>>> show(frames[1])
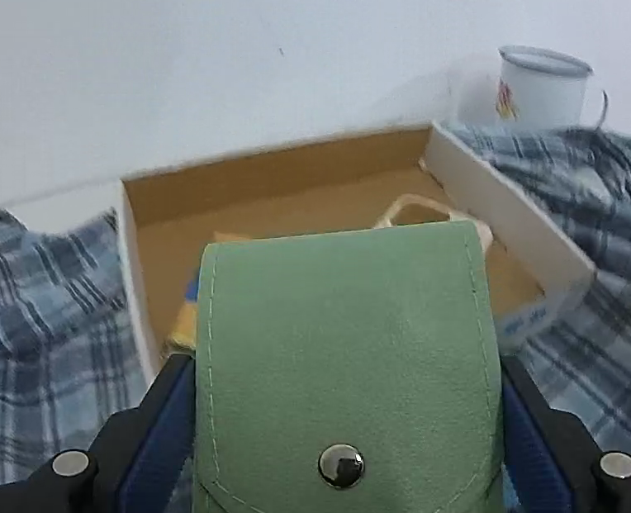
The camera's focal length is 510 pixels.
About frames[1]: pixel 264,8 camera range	0.43 metres
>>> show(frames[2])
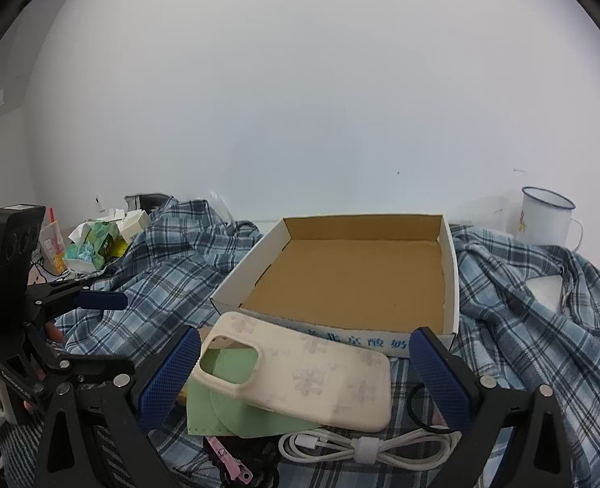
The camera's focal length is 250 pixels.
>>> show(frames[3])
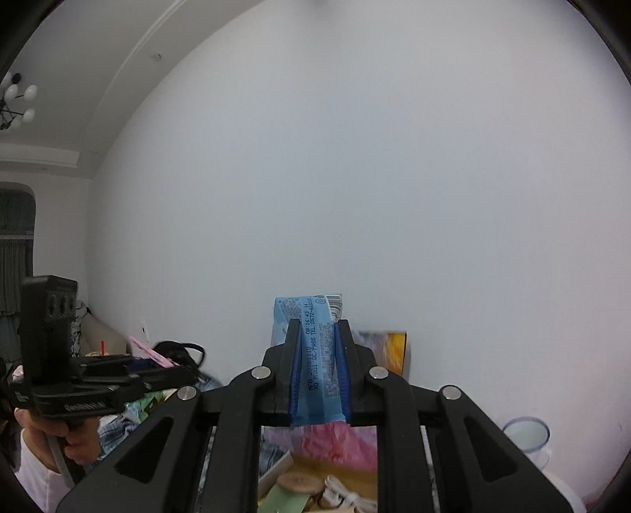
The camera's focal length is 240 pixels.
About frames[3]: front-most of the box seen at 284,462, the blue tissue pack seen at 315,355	The blue tissue pack
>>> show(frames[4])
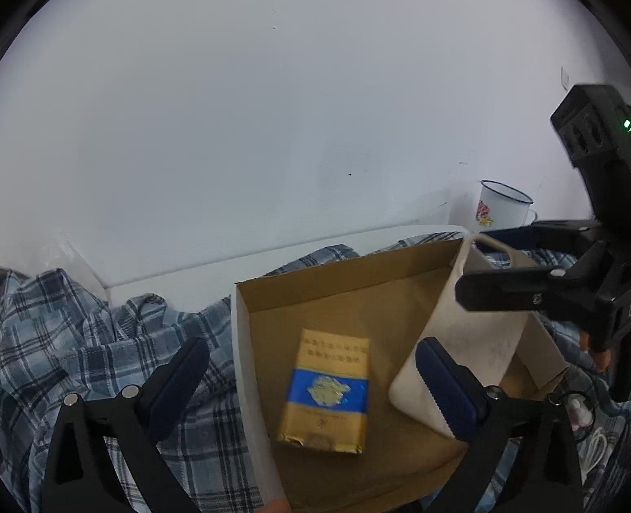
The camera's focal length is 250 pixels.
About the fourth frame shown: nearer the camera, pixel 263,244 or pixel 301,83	Pixel 301,83
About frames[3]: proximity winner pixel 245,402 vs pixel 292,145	Pixel 245,402
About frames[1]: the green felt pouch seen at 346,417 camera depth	0.10 metres
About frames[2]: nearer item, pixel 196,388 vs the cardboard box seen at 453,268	Pixel 196,388
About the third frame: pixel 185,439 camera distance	0.05 metres
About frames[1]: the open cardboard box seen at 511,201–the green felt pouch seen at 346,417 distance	0.25 metres
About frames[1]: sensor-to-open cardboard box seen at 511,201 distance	0.32 metres
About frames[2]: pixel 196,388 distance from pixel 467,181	0.50 metres
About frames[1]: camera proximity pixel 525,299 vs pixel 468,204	Pixel 525,299
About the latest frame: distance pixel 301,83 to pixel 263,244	0.22 metres
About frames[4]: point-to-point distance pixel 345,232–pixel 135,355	0.33 metres
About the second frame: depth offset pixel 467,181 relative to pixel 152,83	-0.11 metres
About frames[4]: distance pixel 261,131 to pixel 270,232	0.14 metres
